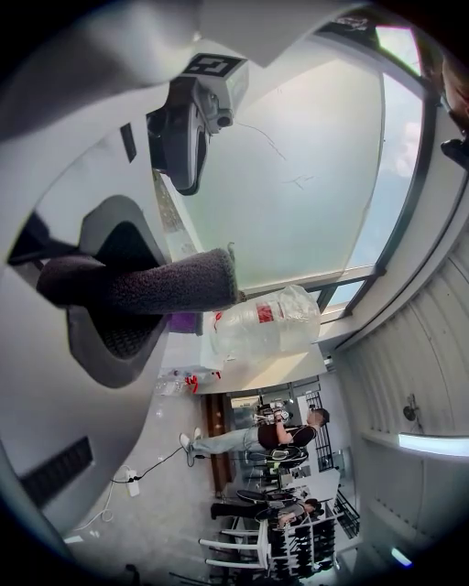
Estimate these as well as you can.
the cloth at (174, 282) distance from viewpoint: 7 centimetres.
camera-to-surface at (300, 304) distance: 54 centimetres.
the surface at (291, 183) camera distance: 58 centimetres.
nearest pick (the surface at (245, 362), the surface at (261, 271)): The surface at (261, 271).
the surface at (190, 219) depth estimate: 71 centimetres.
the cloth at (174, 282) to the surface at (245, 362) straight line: 191 centimetres.
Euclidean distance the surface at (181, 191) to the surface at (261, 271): 100 centimetres.
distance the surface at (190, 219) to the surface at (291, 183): 59 centimetres.
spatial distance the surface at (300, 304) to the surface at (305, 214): 58 centimetres.
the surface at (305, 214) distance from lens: 73 centimetres.
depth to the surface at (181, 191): 14 centimetres.
